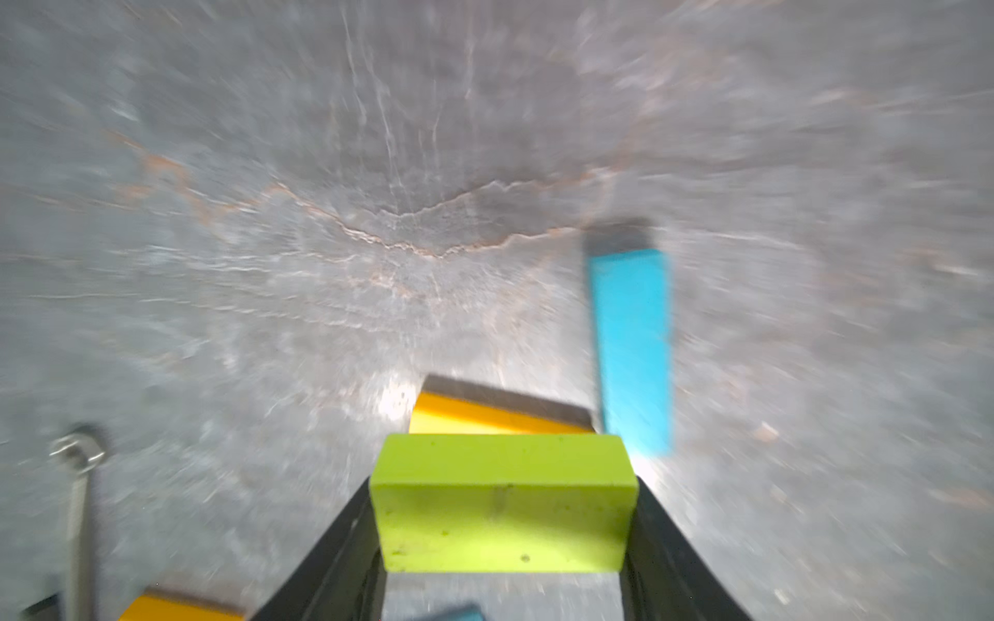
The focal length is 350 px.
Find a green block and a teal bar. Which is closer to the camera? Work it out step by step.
Green block: at (481, 503), depth ~ 7.8 cm
Teal bar: at (629, 275), depth ~ 14.5 cm
Depths: 7.8 < 14.5
Closer to the camera: green block
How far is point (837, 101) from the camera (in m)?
0.141
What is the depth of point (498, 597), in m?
0.209
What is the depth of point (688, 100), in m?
0.141
